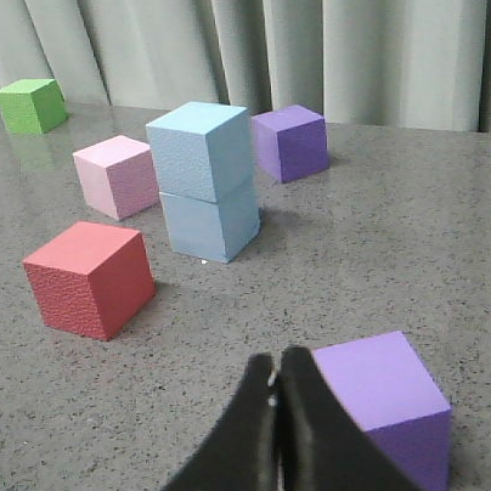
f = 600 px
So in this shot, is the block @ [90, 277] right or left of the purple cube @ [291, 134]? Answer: Left.
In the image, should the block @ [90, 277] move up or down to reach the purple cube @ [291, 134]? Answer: Up.
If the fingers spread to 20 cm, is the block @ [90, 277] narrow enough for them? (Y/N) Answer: Y.
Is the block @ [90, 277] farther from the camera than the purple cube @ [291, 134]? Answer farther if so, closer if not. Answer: Closer.
